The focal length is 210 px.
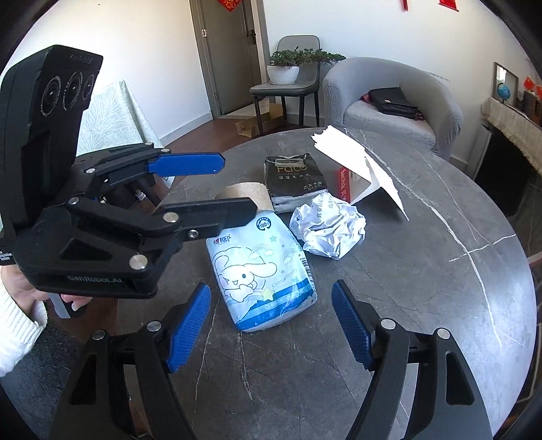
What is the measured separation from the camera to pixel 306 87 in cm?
105.8

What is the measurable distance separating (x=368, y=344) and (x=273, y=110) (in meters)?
1.909

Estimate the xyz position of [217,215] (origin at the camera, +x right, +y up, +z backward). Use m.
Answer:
(-0.026, 0.007, -0.101)

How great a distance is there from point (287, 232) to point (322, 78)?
5.158 ft

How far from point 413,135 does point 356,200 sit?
2.993ft

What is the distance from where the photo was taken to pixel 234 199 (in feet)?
0.351

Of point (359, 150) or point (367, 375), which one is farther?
point (359, 150)

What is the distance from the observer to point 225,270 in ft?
0.440

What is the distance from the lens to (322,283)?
14.3 centimetres

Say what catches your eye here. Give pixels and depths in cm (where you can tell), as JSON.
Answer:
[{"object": "blue cartoon tissue pack", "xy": [261, 270], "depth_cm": 13.3}, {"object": "crumpled white paper ball", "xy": [330, 229], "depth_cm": 13.8}, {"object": "black tissue pack", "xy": [295, 176], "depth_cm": 19.9}, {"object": "torn red-and-white SanDisk box", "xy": [352, 179], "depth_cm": 19.0}, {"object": "white sleeve", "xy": [12, 333]}]

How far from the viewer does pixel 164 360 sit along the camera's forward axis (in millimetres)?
52

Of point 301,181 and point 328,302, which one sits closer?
point 328,302

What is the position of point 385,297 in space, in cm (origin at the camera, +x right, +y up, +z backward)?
(8.3, -5.0, -12.8)

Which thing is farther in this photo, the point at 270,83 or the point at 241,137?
the point at 241,137

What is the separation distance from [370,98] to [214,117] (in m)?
1.807

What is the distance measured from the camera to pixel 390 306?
0.122 meters

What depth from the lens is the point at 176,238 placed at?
8.5 cm

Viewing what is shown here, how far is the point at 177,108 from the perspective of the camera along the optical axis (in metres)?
1.752
